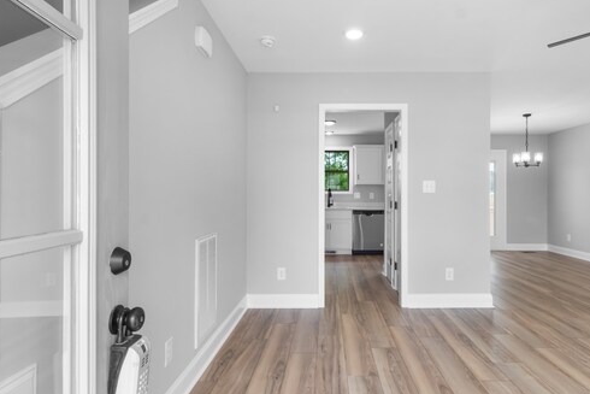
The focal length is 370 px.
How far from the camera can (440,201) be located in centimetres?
358

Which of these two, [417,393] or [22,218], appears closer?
[22,218]

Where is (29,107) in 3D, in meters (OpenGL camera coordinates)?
(-0.43, 0.14, -0.64)

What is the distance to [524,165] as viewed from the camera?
6.49 meters

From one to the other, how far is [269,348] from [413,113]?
2.56 meters

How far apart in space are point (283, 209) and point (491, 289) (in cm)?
270

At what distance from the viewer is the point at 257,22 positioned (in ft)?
9.04

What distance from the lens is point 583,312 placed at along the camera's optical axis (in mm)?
3275

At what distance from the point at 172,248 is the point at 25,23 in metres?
1.42

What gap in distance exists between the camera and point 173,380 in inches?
74.6

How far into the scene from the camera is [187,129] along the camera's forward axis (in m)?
2.12

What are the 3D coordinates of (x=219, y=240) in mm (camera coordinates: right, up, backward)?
(-545, -321, -2748)

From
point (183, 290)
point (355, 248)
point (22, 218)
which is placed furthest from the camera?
point (355, 248)

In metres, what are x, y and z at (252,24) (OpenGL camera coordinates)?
(-0.31, 1.26, -2.79)

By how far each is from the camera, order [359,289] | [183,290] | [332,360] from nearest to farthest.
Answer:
[183,290] → [332,360] → [359,289]

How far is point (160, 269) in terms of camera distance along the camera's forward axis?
1.78m

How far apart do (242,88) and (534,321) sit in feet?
11.1

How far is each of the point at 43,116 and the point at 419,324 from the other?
121 inches

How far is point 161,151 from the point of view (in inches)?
71.4

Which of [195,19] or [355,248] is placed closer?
[195,19]

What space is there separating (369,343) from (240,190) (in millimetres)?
1724

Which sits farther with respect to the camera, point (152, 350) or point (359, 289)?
point (359, 289)

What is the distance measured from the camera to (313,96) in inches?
147
